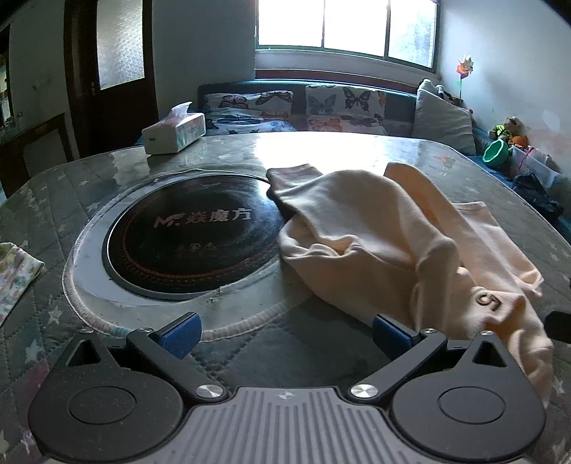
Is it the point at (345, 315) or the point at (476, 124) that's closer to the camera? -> point at (345, 315)
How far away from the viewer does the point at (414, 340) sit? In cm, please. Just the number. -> 9
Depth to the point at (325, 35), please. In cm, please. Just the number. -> 202
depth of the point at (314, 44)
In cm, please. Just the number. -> 208
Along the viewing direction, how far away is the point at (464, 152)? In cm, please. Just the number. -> 170
